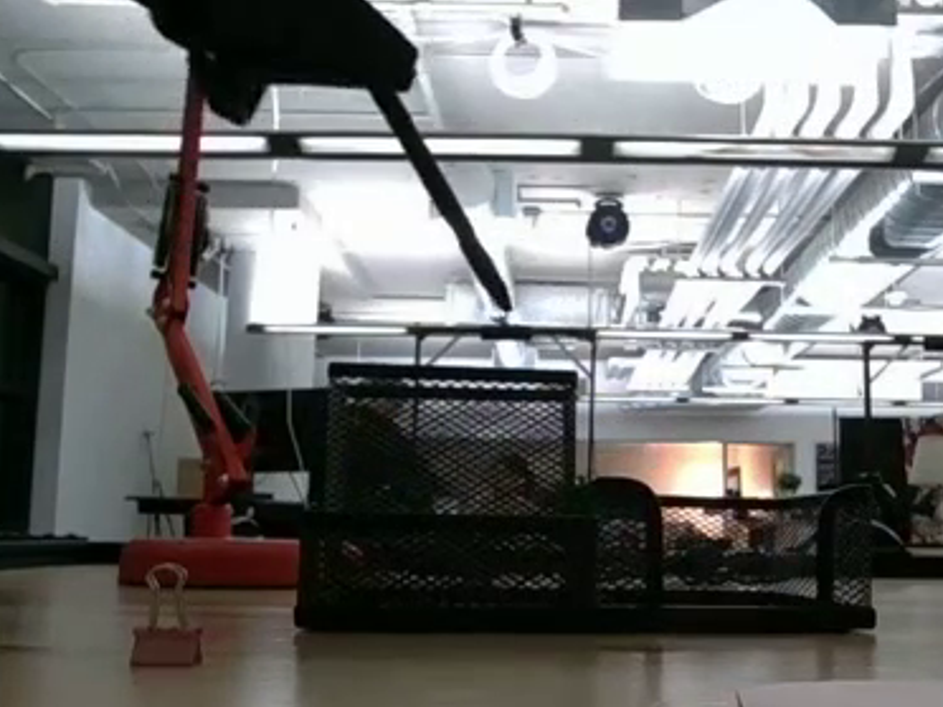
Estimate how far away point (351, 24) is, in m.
0.330
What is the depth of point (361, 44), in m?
0.333
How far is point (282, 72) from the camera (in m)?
0.352
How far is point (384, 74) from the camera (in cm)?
35.2
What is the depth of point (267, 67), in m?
0.349
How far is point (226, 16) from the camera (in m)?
0.311
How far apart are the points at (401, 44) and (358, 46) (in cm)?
1.8
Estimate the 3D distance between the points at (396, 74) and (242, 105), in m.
0.096
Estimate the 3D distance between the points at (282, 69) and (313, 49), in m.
0.027
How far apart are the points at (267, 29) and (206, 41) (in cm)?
5.8
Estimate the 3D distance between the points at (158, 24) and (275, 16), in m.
0.065
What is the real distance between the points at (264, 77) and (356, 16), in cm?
5.5
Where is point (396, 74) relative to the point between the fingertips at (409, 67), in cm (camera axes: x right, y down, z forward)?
-0.6, 0.2, 0.3
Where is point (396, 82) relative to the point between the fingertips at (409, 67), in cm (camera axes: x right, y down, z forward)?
-0.6, 0.5, 0.4
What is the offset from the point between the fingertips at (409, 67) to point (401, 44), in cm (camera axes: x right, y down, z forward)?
-0.1, -0.5, -1.0
